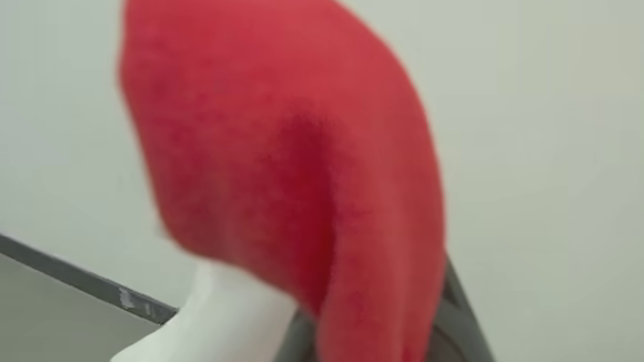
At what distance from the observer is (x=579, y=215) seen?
0.479m

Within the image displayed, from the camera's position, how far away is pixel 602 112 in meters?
0.438

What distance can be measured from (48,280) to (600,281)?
0.918 metres

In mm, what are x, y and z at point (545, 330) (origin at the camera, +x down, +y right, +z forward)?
(151, 227, 539)

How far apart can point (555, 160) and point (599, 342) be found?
0.622ft

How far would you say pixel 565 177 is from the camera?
18.63 inches

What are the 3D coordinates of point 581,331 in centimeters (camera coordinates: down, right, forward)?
(14.7, 25.4, 51.7)

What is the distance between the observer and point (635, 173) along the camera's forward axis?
0.440 metres

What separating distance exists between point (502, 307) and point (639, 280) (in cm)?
13.6

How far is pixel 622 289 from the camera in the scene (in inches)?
18.86

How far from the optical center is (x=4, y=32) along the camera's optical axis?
76.2 cm

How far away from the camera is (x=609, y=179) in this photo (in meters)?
0.453

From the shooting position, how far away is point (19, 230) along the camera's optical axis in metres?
1.003

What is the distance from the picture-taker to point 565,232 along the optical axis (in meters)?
0.491

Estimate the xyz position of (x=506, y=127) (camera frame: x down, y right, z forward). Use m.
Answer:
(-0.049, 0.166, 0.487)

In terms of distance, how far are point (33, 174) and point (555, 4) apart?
2.602 ft
